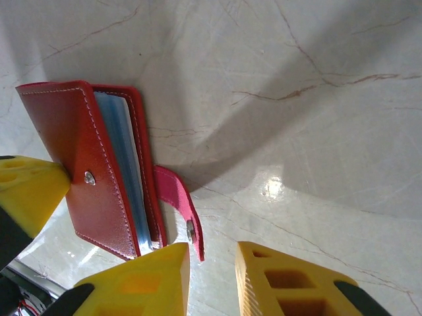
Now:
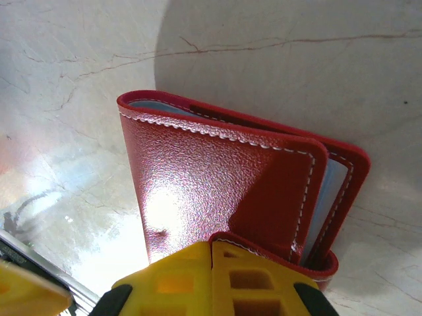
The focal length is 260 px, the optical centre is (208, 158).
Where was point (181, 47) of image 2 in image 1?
[51, 51]
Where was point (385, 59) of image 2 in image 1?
[123, 34]
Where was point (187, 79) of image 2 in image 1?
[59, 70]
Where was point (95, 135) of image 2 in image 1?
[29, 125]
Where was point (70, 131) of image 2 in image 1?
[16, 128]
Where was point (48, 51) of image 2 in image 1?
out of view
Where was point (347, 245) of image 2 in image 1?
[162, 159]
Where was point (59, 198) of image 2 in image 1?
hidden
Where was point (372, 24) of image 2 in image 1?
[112, 18]
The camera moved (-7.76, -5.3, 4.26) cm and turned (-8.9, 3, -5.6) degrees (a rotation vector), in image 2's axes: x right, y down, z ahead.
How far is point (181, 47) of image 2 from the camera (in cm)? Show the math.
Match in image 1: (51, 51)
Lens distortion: small
Corrected for the turn = (51, 51) rotated by (8.9, -3, 5.6) degrees = (31, -23)
Disparity in x = 31 - 181 = -150 px
Pixels from centre = 31 - 208 = -177 px
Depth = (focal length * move right - pixels from centre * move ahead) / disparity = (260 * (-7.76) - (-177) * 4.26) / (-150) = (-2017.6 - (-754.02)) / (-150) = -1263.58 / (-150) = 8.4 cm
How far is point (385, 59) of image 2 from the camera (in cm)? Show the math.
Match in image 1: (123, 34)
Lens distortion: small
Corrected for the turn = (123, 34) rotated by (8.9, -3, 5.6) degrees = (115, -33)
Disparity in x = 115 - 385 = -270 px
Pixels from centre = 115 - 208 = -93 px
Depth = (focal length * move right - pixels from centre * move ahead) / disparity = (260 * (-7.76) - (-93) * 4.26) / (-270) = (-2017.6 - (-396.18)) / (-270) = -1621.42 / (-270) = 6.0 cm
